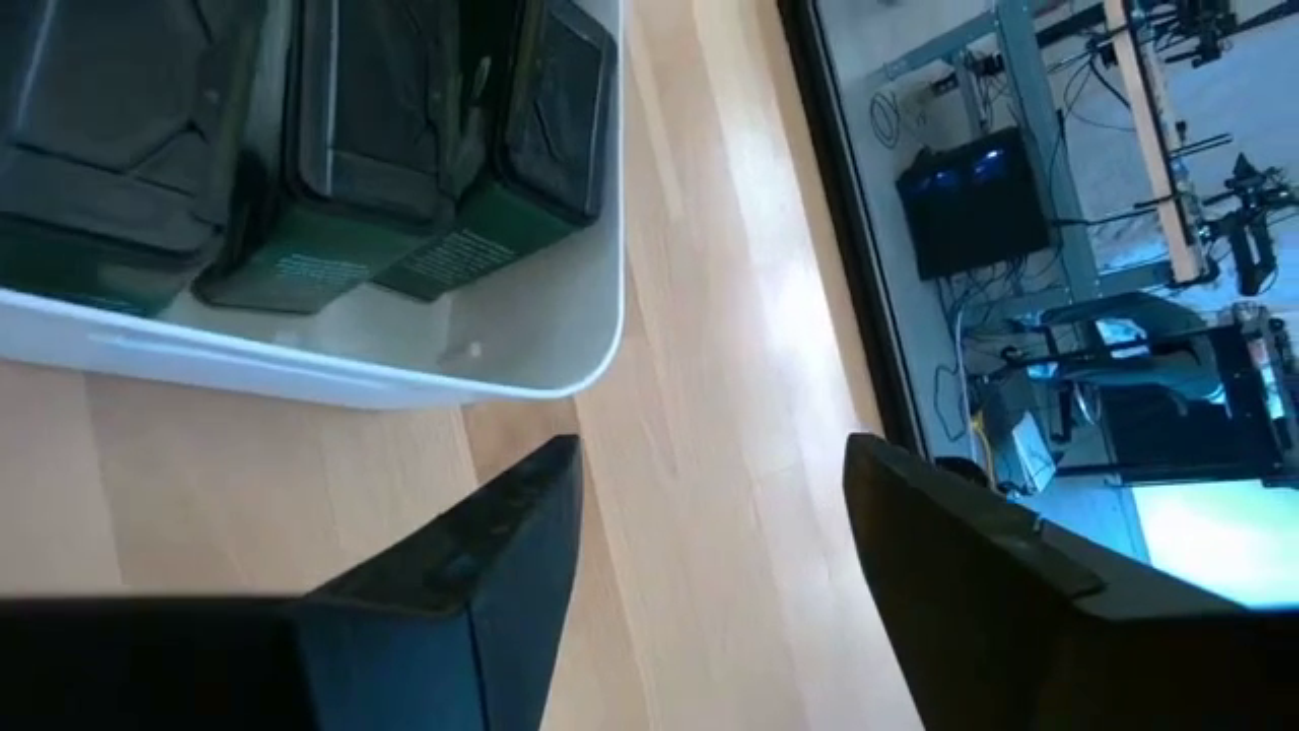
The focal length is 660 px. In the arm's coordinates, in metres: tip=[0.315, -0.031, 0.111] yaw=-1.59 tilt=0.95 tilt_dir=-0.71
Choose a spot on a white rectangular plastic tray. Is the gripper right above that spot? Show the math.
White rectangular plastic tray: pixel (457, 358)
Spot straight below the gripper: (411, 524)
Error right in the image: about 0.005 m
Error up in the image: about 0.050 m
Image right, in the arm's axes = (cos(yaw), sin(yaw)) = (cos(-1.59), sin(-1.59)) = (-0.019, -1.000)
Image up, in the arm's axes = (-sin(yaw), cos(yaw)) = (1.000, -0.019)
Move = error right * image right + error up * image up = 0.005 * (-0.019, -1.000) + 0.050 * (1.000, -0.019) = (0.050, -0.006) m
New position = tip + move = (0.315, -0.031) + (0.050, -0.006) = (0.365, -0.037) m
Length of the move = sqrt(0.050^2 + (-0.006)^2) = 0.050 m
Lined up (within 0.02 m)? 0.050 >= 0.02, so no
